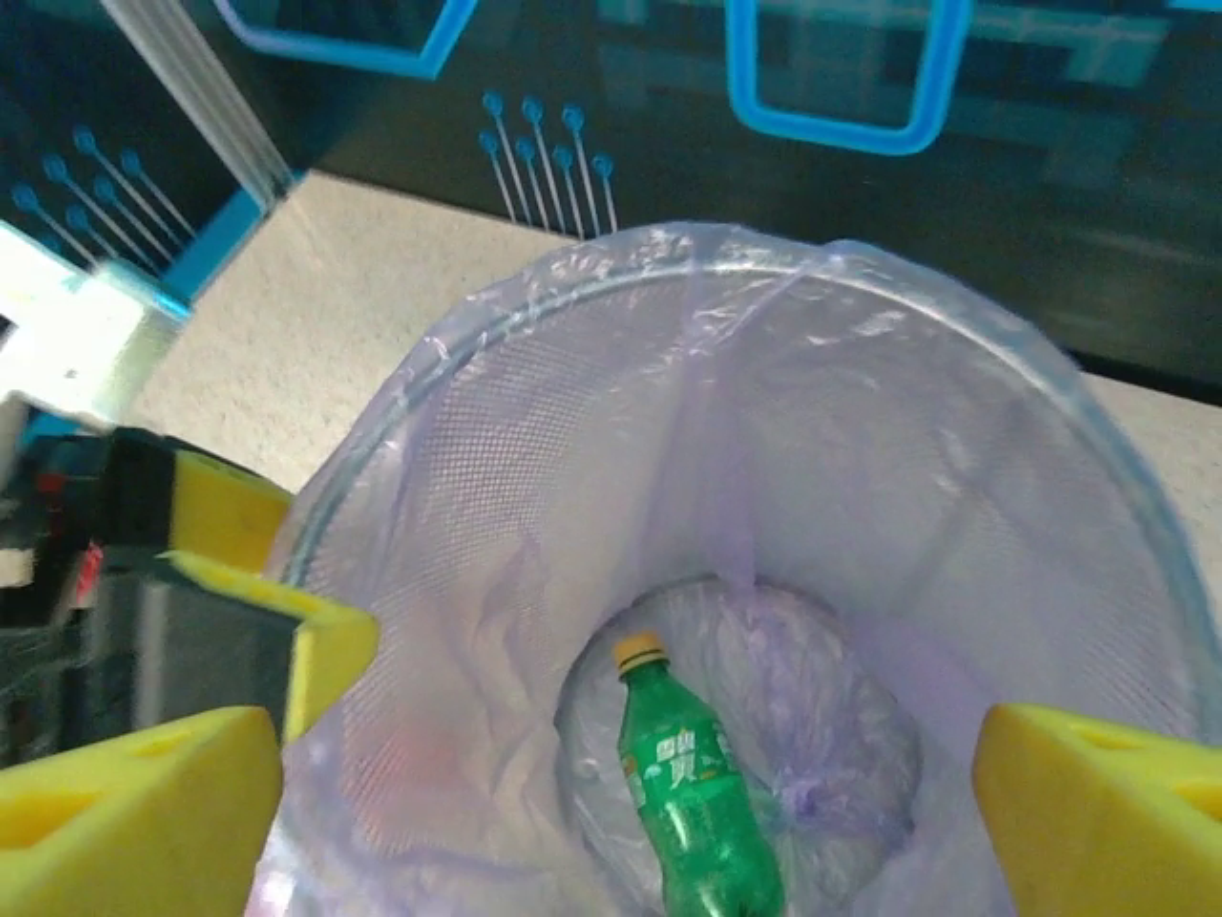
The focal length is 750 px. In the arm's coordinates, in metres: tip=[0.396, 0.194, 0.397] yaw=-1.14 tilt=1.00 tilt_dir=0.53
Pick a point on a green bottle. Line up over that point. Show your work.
Green bottle: at (697, 791)
Spot straight below the gripper: (724, 863)
Error right in the picture ≈ -0.010 m
Error up in the picture ≈ 0.033 m
Picture right, in the arm's axes = (cos(yaw), sin(yaw)) = (cos(-1.14), sin(-1.14)) = (0.418, -0.909)
Picture up, in the arm's axes = (-sin(yaw), cos(yaw)) = (0.909, 0.418)
Move = error right × picture right + error up × picture up = -0.010 × (0.418, -0.909) + 0.033 × (0.909, 0.418) = (0.026, 0.023) m
New position = tip + move = (0.396, 0.194) + (0.026, 0.023) = (0.422, 0.217) m
Distance to move = √(0.026² + 0.023²) = 0.035 m
Lined up before the move (within 0.02 m)? 0.035 ≥ 0.02, so no
